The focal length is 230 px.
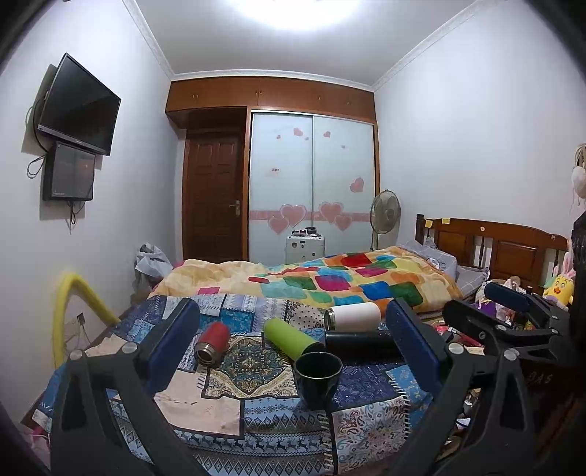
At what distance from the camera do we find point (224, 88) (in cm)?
212.2

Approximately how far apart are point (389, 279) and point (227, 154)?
2.60m

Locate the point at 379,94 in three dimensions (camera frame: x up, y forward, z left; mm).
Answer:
(1781, 2275, -1068)

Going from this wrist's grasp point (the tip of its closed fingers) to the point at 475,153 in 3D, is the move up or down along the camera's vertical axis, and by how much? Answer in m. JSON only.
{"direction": "up", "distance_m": 0.599}

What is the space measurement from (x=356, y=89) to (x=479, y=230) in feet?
7.47

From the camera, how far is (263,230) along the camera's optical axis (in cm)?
241.5

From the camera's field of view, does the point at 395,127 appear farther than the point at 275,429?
Yes

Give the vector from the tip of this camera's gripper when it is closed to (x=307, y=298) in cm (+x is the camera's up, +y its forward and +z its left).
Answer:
(-21.2, 73.7, -5.2)

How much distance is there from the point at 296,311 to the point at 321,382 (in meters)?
0.53

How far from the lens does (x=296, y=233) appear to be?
220.6 cm

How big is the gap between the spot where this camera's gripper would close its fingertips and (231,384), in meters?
0.34

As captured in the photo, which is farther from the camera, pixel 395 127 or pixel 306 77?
pixel 306 77

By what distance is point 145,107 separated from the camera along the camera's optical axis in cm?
155.8

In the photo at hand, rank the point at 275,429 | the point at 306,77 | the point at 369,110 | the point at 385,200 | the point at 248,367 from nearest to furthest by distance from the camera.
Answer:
the point at 275,429
the point at 248,367
the point at 385,200
the point at 306,77
the point at 369,110

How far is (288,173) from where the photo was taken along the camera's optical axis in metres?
2.39

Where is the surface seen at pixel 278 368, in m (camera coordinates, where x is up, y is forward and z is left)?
(-0.272, 0.405, 0.033)

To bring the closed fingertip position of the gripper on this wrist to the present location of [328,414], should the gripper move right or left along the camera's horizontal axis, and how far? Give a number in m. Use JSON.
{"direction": "right", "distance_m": 0.054}

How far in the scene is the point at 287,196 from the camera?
2415mm

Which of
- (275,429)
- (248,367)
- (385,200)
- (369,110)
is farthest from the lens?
(369,110)

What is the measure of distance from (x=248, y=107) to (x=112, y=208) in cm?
175.7

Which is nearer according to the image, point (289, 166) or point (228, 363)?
point (228, 363)

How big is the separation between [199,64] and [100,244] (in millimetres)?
2155

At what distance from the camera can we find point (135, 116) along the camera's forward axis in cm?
142.4

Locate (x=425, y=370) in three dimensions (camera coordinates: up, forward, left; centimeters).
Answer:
(-5.2, 6.5, -5.1)

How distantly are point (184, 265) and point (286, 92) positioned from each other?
223.8 centimetres

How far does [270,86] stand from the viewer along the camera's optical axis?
86.88 inches

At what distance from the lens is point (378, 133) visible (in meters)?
2.46
